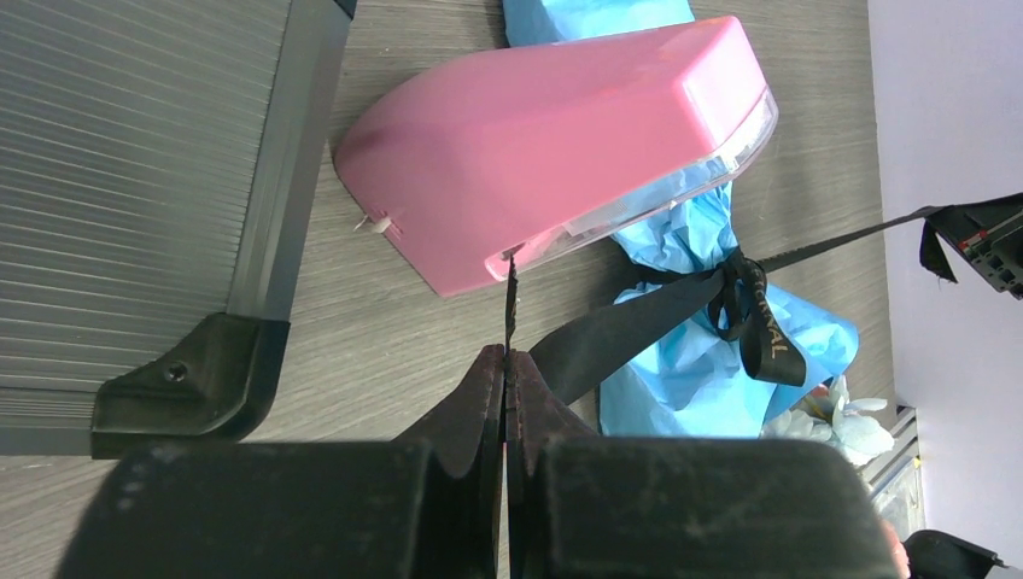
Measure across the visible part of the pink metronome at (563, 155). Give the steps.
Physical size ≈ 8.7 cm
Opposite edges: (518, 48), (598, 238)
Size in pixels = sqrt((598 - 518)^2 + (238 - 48)^2) = 206 px
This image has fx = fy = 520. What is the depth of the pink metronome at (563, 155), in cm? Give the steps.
Distance = focal length * physical size / size in pixels = 520 * 8.7 / 206 = 22.0 cm
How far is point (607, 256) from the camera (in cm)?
39.7
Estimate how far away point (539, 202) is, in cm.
20.4
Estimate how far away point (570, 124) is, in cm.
17.0
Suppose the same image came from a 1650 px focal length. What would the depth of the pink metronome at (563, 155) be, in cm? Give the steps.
Distance = focal length * physical size / size in pixels = 1650 * 8.7 / 206 = 69.7 cm
